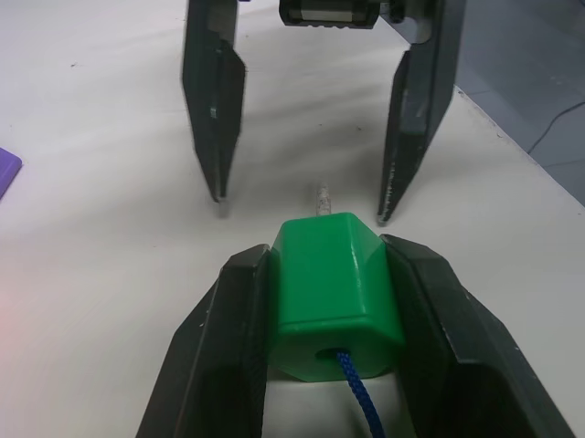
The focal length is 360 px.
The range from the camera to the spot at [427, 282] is 0.071 m.
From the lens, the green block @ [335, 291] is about 0.073 m away.
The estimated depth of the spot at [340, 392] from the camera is 0.086 m.
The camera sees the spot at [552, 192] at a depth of 0.118 m.
